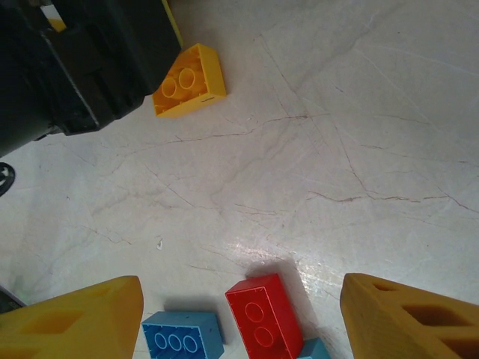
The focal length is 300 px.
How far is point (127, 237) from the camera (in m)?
0.271
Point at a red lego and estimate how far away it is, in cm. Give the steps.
Position in the image: (258, 301)
Edges: (240, 330), (293, 310)
Span in pixels = √((293 - 240)² + (330 - 310)²) = 57 px
Physical span ≈ 3.7 cm
Depth = focal length · physical span / span in pixels = 300 · 3.7 / 57 = 19.5 cm
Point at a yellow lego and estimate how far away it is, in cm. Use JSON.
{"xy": [193, 84], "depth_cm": 18.3}
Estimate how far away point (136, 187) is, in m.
0.255
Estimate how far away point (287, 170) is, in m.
0.182
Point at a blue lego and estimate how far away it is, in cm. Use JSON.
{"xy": [175, 334], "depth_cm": 22.2}
